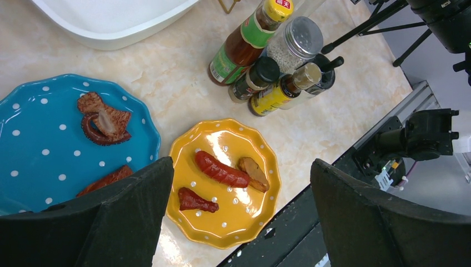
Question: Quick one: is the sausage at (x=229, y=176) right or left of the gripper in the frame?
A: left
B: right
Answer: A

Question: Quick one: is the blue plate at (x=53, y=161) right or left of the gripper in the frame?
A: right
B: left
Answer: B

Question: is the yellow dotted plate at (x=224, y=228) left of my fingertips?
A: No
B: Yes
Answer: B

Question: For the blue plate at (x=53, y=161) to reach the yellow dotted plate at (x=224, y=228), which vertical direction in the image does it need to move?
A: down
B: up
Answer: A

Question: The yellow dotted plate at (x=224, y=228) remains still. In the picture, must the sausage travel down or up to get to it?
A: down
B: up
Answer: A

